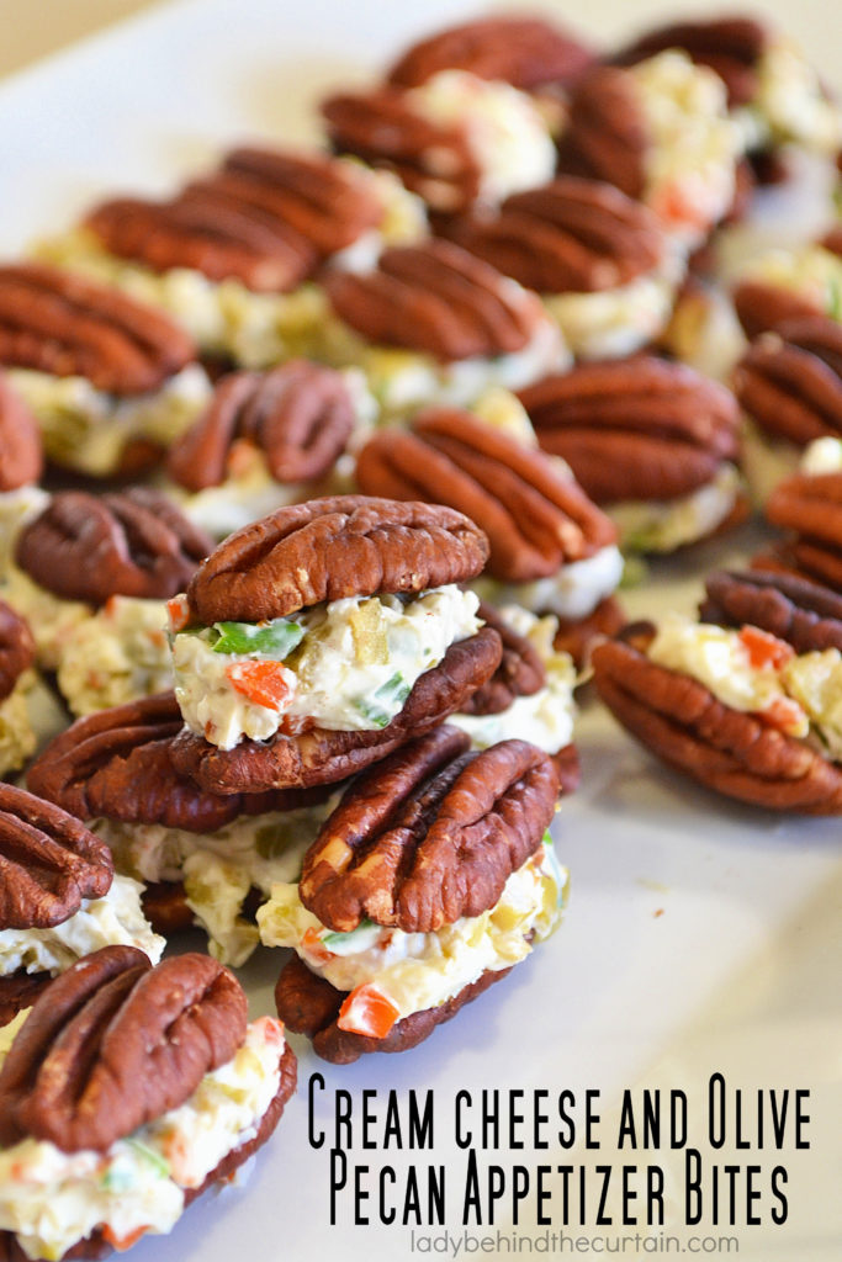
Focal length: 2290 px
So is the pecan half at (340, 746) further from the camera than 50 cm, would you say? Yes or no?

No.

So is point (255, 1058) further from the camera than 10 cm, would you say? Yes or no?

Yes.

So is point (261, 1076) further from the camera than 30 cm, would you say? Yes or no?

No.

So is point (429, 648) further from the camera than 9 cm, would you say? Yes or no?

Yes.

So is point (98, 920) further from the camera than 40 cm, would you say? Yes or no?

No.

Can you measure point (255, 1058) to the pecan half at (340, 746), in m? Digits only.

0.031

